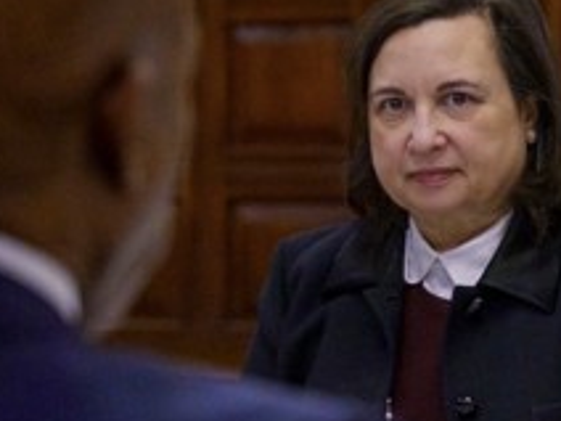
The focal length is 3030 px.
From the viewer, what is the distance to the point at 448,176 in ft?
12.3

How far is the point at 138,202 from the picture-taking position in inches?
52.2

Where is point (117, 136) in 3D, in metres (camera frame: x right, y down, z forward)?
(-0.07, -0.03, 1.29)

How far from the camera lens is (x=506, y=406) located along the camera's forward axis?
368 cm

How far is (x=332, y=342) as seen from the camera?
3.82 metres

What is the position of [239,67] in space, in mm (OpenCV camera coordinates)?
(-90, -317, 6757)

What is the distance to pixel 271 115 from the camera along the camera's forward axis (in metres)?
6.73

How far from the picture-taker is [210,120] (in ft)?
22.1

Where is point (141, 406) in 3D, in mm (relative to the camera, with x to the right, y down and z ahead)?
(-57, 81, 1251)

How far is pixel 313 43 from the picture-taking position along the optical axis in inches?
263

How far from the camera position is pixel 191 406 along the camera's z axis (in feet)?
4.12

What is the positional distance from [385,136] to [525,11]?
10.4 inches

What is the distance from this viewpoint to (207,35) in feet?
22.1
